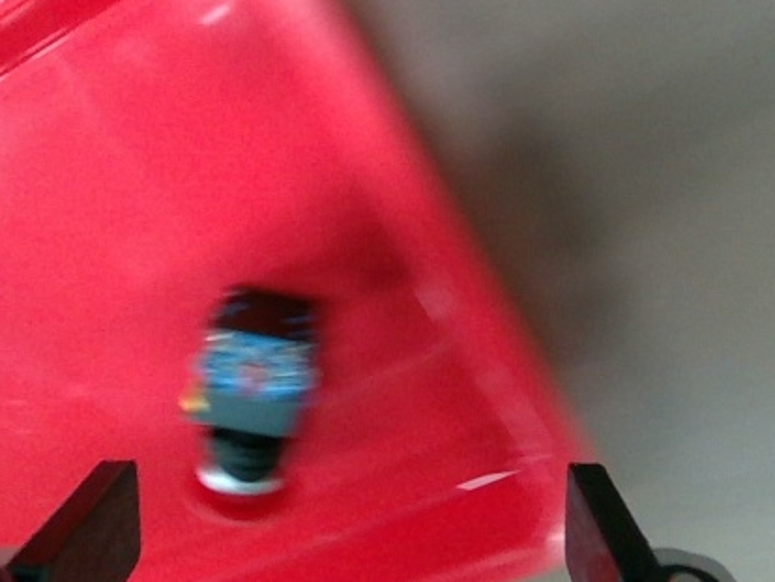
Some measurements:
Query: The red tray at x=139, y=116 sideways from the fingers: how far? No need to be exact.
Result: Around 72 mm left.
Query: The red tray at x=139, y=116: still ahead of the fingertips after they advance 40 mm in the direction they face?
Result: Yes
Query: In the gripper's camera frame: up or down to point at the red tray at x=139, y=116?
Result: Up, toward the red tray at x=139, y=116.
